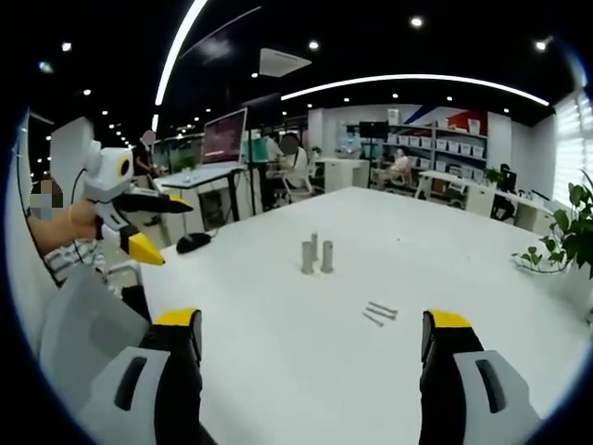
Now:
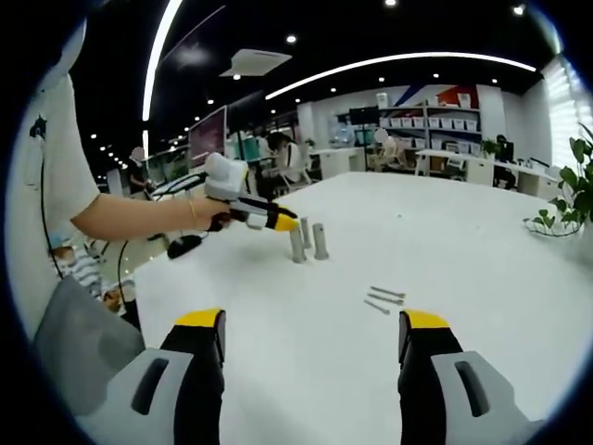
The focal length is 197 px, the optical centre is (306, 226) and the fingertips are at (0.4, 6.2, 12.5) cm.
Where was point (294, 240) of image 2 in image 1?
[304, 253]
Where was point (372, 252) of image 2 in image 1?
[372, 271]
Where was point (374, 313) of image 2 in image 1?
[370, 326]
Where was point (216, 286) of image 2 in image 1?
[223, 285]
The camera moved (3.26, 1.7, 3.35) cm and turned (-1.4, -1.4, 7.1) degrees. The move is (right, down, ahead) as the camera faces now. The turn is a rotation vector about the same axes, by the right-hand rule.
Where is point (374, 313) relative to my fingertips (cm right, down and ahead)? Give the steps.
Match in image 1: (370, 326)
Lens distortion: too large to triangulate
Depth by eye ≈ 21.9 cm
Right of the camera ≈ 8.5 cm
Down from the camera ≈ 10.9 cm
From the fingertips = (right, down, depth) - fingertips = (8.5, 10.9, 21.9) - (0.4, 6.2, 12.5) = (8.1, 4.7, 9.4) cm
Between the fingers? no
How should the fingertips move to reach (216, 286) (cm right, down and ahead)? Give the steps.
Match in image 1: (223, 285)
Lens distortion: too large to triangulate
Depth by eye ≈ 30.9 cm
Right of the camera ≈ -15.8 cm
Down from the camera ≈ 10.4 cm
From the fingertips = (right, down, depth) - fingertips = (-15.8, 10.4, 30.9) - (0.4, 6.2, 12.5) = (-16.2, 4.2, 18.4) cm
Between the fingers? no
